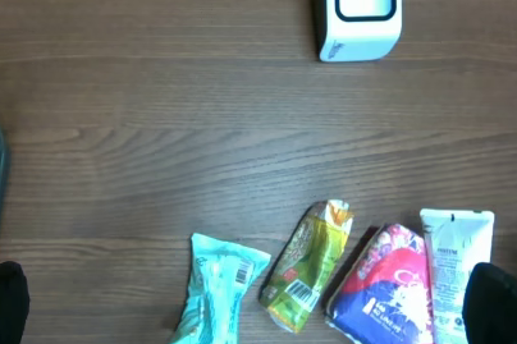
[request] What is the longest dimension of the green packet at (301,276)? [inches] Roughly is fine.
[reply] about 5 inches
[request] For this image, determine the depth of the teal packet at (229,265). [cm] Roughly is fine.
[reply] about 43 centimetres
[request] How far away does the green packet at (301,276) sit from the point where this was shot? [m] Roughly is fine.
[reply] about 0.41 metres
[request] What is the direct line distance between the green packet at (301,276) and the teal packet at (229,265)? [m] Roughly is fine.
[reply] about 0.07 metres
